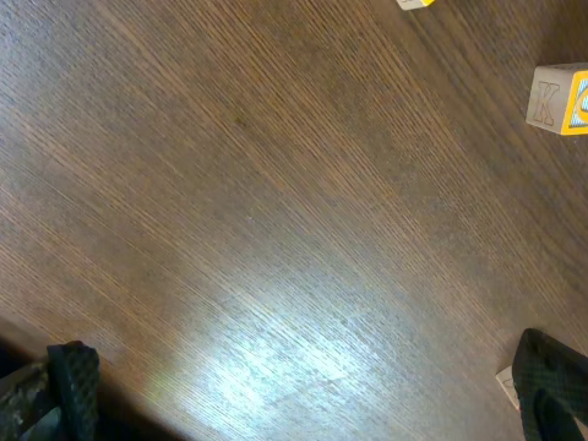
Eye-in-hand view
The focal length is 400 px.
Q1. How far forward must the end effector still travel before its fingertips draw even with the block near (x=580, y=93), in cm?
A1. About 12.4 centimetres

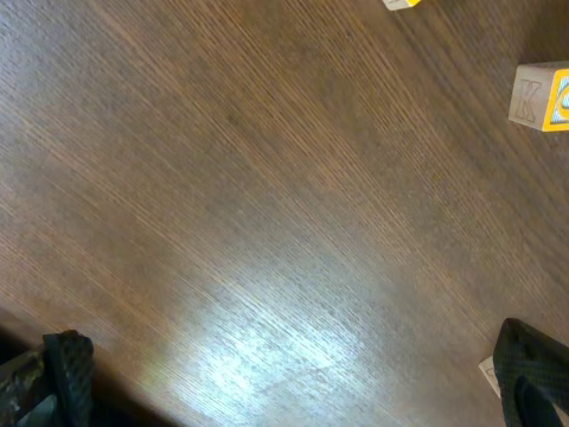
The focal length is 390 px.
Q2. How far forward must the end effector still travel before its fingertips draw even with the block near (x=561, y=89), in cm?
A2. About 12.4 centimetres

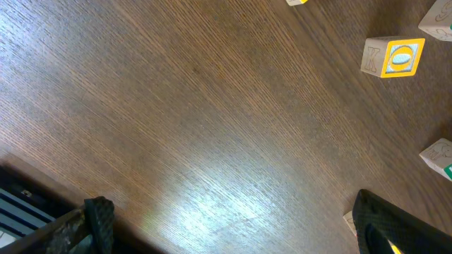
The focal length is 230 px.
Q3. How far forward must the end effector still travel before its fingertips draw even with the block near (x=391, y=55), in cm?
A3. About 12.4 centimetres

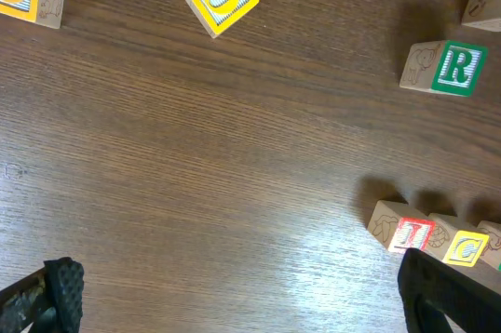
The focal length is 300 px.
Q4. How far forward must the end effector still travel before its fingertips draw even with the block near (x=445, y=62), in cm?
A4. About 12.5 centimetres

